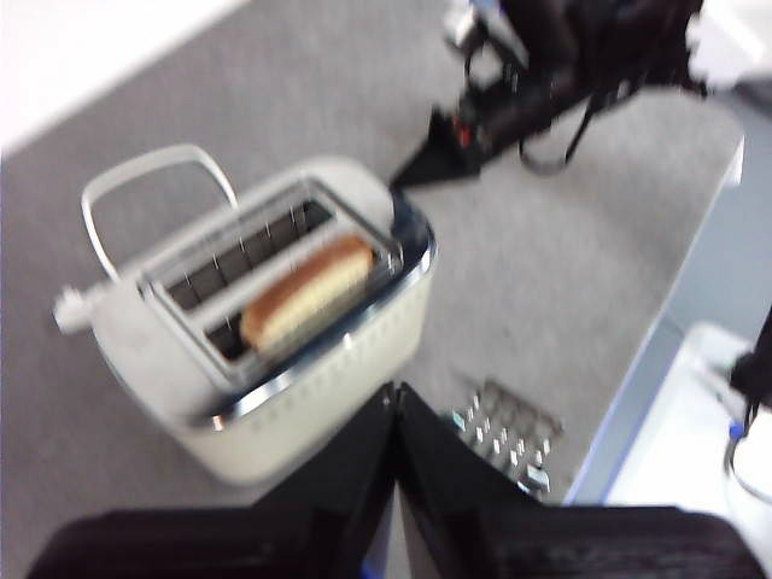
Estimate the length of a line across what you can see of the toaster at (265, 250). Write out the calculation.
True size ≈ 25.1 cm
Edge pixels: (131, 393), (351, 161)
Apparent size = √((351 - 131)² + (393 - 161)²) = 320 px
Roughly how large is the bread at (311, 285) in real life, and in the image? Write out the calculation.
True size ≈ 11.6 cm
Edge pixels: (241, 338), (367, 245)
Apparent size = √((367 - 241)² + (338 - 245)²) = 157 px
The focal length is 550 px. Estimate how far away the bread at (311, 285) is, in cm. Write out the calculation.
Distance from the camera = focal length × true size / apparent size = 550 × 11.6 / 157 = 40.6 cm
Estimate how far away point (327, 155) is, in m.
0.717
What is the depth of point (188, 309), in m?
0.417
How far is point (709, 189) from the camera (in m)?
0.721
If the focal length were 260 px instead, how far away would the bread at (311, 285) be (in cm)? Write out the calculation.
Distance from the camera = focal length × true size / apparent size = 260 × 11.6 / 157 = 19.2 cm
